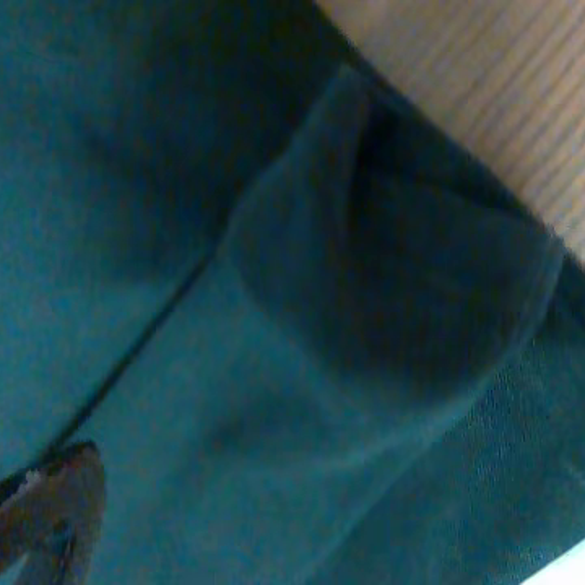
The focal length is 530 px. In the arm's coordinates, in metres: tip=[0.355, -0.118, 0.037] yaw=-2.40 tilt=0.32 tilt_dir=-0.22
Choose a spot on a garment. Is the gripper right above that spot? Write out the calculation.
Garment: at (189, 260)
Spot straight below the gripper: (394, 387)
Error right in the image ~ -0.059 m
Error up in the image ~ 0.034 m
Image right, in the arm's axes = (cos(yaw), sin(yaw)) = (cos(-2.40), sin(-2.40)) = (-0.737, -0.675)
Image up, in the arm's axes = (-sin(yaw), cos(yaw)) = (0.675, -0.737)
Move = error right * image right + error up * image up = -0.059 * (-0.737, -0.675) + 0.034 * (0.675, -0.737) = (0.066, 0.015) m
Goal = tip + move = (0.355, -0.118) + (0.066, 0.015) = (0.421, -0.103) m
Distance to move = sqrt(0.066**2 + 0.015**2) = 0.068 m
Lined up (within 0.02 m)? 0.068 >= 0.02, so no
